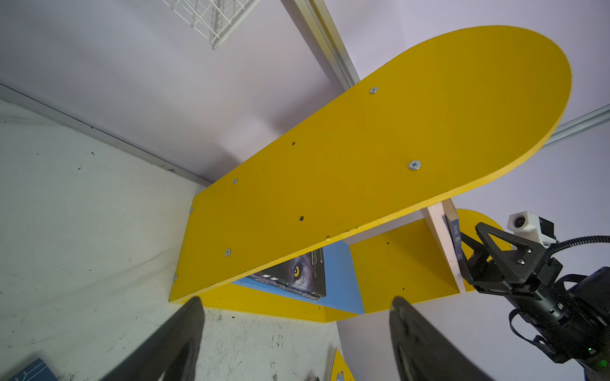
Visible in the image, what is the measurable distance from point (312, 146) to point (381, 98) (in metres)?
0.11

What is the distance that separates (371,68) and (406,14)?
80 millimetres

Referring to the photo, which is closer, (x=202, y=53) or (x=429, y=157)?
(x=429, y=157)

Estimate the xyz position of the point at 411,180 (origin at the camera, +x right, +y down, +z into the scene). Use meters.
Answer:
(0.107, -0.006, 0.203)

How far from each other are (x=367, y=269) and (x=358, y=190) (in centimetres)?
52.9

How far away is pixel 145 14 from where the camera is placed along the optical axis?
0.27m

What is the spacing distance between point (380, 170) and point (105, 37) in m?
0.39

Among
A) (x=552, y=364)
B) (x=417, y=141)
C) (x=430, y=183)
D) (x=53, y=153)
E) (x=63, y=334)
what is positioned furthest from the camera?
(x=552, y=364)

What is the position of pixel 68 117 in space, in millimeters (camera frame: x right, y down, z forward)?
(-371, -106, 344)

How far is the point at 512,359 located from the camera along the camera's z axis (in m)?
0.54

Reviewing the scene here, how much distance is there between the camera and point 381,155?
23.5 cm

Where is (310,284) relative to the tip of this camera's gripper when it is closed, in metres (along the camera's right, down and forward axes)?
(0.023, 0.120, 0.311)

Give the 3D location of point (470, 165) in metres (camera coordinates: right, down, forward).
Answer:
(0.143, -0.017, 0.180)

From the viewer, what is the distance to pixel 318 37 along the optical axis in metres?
0.30

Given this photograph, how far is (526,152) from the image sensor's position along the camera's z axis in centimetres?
16.2

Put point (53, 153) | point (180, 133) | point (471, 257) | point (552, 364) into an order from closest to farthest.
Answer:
point (53, 153) → point (471, 257) → point (180, 133) → point (552, 364)

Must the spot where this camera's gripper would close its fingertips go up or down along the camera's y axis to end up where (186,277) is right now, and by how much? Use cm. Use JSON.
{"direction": "down", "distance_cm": 8.8}

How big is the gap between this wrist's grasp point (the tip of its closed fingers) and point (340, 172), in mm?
185

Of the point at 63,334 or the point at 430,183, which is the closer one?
the point at 430,183

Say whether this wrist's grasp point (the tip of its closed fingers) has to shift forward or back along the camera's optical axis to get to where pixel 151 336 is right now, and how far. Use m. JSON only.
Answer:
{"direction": "back", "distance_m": 0.024}

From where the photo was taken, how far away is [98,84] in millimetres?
330

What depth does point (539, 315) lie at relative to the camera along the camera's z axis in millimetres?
306

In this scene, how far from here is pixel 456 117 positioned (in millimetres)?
204

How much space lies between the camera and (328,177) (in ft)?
0.87

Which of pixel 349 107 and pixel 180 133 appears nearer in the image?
pixel 349 107

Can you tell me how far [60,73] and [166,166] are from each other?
0.651ft

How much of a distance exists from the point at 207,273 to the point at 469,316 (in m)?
0.72
